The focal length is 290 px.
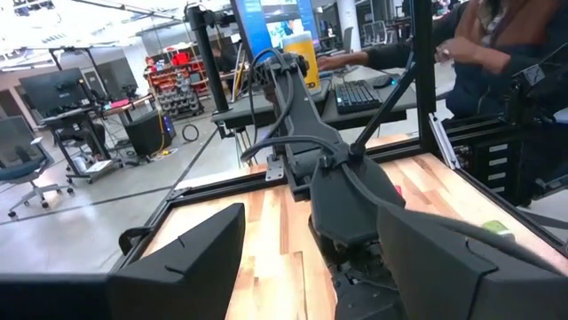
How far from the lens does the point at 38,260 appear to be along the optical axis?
8.425 feet

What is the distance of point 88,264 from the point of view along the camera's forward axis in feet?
7.63

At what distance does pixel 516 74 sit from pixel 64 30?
578.0 cm

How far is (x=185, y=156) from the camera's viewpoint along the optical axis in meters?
4.38

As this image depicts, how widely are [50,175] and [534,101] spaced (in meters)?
5.73

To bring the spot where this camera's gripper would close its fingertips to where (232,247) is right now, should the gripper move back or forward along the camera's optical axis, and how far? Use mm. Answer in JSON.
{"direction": "back", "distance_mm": 21}

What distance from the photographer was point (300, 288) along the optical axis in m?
0.45

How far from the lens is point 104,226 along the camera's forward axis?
113.98 inches

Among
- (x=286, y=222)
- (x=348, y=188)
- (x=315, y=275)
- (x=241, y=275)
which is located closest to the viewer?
(x=348, y=188)

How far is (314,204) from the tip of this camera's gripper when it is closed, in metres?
0.10

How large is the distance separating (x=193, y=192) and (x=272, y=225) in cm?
33.7

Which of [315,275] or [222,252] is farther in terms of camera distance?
[315,275]

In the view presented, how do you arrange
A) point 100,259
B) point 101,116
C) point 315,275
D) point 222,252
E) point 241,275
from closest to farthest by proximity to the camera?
point 222,252 < point 315,275 < point 241,275 < point 100,259 < point 101,116

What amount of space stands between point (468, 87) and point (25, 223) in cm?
461.3

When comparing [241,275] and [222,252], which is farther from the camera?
[241,275]

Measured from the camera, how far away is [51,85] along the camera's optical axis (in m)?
3.78

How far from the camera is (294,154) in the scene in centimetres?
31.2

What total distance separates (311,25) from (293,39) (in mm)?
367

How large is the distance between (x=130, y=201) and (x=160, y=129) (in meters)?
1.82

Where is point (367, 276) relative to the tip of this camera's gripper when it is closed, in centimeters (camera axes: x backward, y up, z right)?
(-12.7, -7.5, 5.7)

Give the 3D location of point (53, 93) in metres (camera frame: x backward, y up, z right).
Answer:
(-3.802, 0.921, -3.113)

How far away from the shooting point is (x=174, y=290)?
5.3 centimetres

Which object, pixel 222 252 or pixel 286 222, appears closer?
pixel 222 252

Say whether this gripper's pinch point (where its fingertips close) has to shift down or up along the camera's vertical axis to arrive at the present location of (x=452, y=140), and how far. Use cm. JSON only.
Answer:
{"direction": "up", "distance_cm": 7.9}

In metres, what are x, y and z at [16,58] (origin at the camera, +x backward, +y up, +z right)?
(-4.300, 1.575, -4.074)

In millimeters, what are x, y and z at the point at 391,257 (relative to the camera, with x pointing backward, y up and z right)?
(-94, -31, 35)

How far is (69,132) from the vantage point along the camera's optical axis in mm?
4165
